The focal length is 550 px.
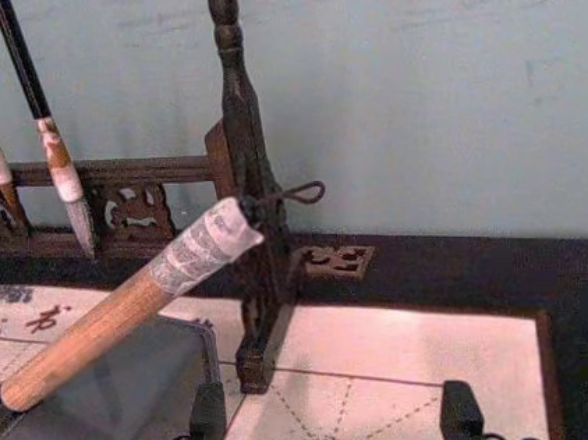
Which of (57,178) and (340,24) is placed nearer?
(57,178)

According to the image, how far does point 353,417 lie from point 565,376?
0.337 feet

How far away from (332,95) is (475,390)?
0.201 m

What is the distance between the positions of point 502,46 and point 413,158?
8.7cm

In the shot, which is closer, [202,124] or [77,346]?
[77,346]

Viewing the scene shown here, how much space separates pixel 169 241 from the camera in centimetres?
30.2

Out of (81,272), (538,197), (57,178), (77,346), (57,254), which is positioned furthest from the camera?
(81,272)

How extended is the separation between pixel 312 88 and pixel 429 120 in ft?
0.257

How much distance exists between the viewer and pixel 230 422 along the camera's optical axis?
0.258 meters

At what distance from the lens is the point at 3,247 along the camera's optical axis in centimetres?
32.9

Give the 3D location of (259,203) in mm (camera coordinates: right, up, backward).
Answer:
(-9, 4, -144)

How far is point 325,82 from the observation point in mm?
355

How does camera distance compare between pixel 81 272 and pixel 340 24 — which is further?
pixel 81 272

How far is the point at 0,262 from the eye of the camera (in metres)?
0.426

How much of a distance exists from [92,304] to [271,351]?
0.147 meters

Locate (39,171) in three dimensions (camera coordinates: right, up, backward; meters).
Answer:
(-0.137, 0.026, -0.299)

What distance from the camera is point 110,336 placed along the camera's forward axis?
0.173 m

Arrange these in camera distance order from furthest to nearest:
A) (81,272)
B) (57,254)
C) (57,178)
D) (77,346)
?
(81,272) > (57,254) > (57,178) > (77,346)

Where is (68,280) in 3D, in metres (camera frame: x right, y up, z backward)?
(-0.159, -0.043, -0.391)

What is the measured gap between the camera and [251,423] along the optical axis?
10.07 inches

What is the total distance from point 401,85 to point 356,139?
0.048 m

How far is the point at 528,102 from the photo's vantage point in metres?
0.325

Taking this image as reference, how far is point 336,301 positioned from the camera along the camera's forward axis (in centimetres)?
32.7
